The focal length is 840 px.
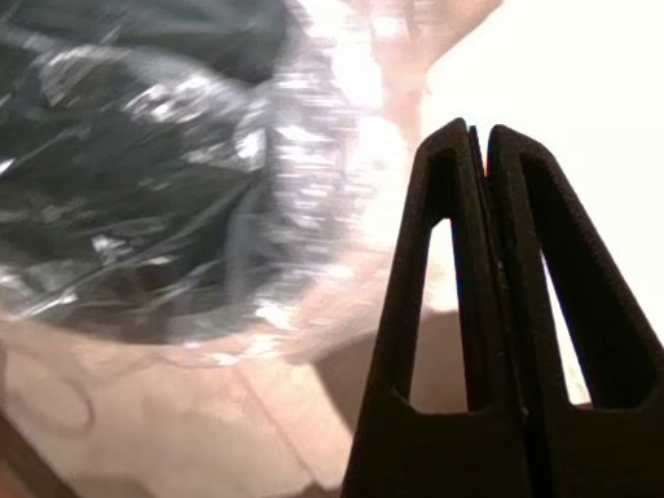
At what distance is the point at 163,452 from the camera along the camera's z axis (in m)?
0.939

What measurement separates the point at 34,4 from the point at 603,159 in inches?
15.54

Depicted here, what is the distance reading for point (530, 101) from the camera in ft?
1.932

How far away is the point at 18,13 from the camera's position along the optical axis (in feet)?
1.299

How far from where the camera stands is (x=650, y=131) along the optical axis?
575mm

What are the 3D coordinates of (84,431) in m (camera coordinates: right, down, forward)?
(-0.262, 0.194, 0.955)

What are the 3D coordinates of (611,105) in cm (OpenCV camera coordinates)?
(19.8, -10.2, 57.3)

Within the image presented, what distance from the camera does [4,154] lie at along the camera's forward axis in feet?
1.380

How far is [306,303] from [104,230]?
0.405ft

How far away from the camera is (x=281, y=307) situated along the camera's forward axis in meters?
0.367

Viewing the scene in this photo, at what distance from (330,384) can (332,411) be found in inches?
1.39

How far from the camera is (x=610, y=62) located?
55.5cm

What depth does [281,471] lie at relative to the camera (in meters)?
0.902

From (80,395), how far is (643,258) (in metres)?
0.594

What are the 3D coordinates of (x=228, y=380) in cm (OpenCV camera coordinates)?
(-9.7, 12.5, 83.8)

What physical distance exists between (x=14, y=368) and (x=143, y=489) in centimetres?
20.0

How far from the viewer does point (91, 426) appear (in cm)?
94.9
